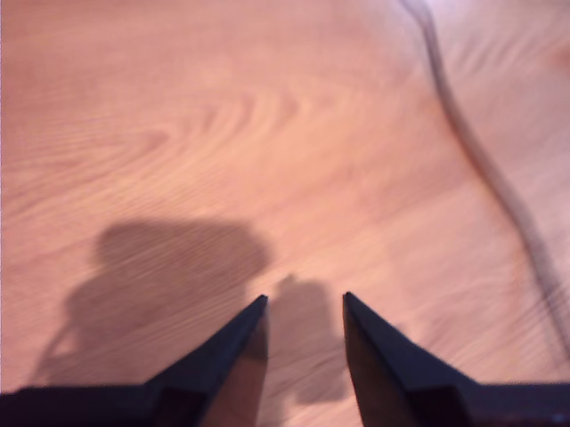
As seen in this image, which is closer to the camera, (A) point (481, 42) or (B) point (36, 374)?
(B) point (36, 374)

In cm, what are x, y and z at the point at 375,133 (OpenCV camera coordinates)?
(5.3, -5.9, 26.8)

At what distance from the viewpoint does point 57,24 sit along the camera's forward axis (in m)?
0.256

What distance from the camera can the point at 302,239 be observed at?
0.773 feet

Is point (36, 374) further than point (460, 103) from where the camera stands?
No

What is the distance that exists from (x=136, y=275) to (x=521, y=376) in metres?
0.221

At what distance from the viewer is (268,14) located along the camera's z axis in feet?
0.942

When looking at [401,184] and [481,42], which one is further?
[481,42]

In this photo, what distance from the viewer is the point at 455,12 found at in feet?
1.044

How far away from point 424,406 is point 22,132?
0.251 metres

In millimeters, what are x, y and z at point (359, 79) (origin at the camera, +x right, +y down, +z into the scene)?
(45, -99, 281)

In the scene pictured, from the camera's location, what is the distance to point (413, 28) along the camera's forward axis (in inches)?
12.00

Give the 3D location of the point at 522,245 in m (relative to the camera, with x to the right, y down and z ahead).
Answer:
(0.144, 0.015, 0.257)

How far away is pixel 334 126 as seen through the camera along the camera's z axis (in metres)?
0.265

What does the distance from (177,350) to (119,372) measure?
28 mm

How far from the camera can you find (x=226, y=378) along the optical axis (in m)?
0.086

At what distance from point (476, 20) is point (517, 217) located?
16.6cm

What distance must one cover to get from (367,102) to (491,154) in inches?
3.62

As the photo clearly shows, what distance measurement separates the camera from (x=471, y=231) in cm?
25.5

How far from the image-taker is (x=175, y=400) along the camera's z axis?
6.2 centimetres

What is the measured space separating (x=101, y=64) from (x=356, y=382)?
9.51 inches

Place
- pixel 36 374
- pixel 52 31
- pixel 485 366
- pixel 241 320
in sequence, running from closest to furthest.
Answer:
pixel 241 320 < pixel 36 374 < pixel 485 366 < pixel 52 31

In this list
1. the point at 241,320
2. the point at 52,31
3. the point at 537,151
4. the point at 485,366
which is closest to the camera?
the point at 241,320
